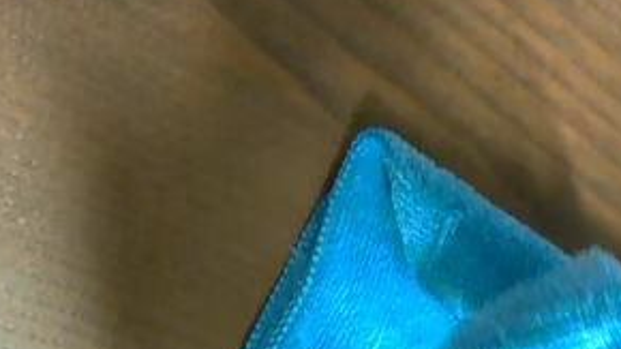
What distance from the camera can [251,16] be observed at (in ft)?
0.676

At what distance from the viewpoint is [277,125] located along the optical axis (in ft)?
0.681

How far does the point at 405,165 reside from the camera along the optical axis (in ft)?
0.708

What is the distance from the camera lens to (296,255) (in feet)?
0.678

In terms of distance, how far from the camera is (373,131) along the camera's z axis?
217mm

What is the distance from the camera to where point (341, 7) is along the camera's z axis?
0.712 feet

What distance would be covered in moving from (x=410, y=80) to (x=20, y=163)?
0.119 m

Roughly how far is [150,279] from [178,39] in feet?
0.220

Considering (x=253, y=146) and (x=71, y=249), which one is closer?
(x=71, y=249)

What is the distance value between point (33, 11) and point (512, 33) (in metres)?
0.153

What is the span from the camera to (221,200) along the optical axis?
0.657 feet

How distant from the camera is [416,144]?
22.5cm

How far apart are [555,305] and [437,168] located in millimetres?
81

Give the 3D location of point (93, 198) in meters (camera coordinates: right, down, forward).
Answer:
(-0.058, 0.006, 0.187)

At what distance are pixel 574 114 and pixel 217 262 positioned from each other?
14.1 cm

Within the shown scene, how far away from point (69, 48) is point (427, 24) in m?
0.111

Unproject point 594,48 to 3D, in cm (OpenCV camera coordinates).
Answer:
(10.4, -4.6, 25.5)

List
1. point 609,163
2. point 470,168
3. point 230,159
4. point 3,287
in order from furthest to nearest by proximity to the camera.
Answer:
point 609,163 → point 470,168 → point 230,159 → point 3,287

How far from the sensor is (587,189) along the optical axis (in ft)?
0.827

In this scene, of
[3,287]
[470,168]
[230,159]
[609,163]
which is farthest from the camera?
[609,163]

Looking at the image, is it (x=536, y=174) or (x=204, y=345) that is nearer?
(x=204, y=345)

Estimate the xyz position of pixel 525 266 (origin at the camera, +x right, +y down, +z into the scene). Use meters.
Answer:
(0.067, 0.029, 0.215)
